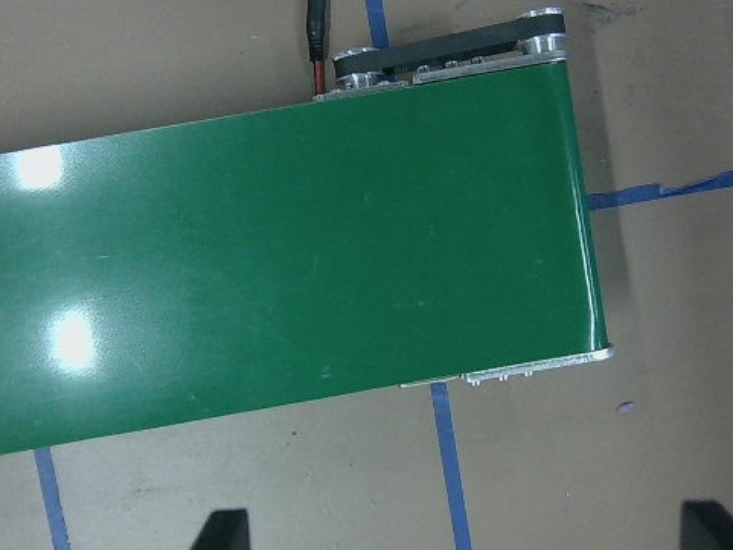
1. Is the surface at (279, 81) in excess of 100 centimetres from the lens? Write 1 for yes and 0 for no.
0
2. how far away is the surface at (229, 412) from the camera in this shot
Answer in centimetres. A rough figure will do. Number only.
37
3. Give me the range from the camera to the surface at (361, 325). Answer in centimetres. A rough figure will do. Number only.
37
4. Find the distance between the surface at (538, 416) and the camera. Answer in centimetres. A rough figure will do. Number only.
44
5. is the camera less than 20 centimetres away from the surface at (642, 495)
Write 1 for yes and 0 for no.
0
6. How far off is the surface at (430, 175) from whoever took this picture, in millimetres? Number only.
359
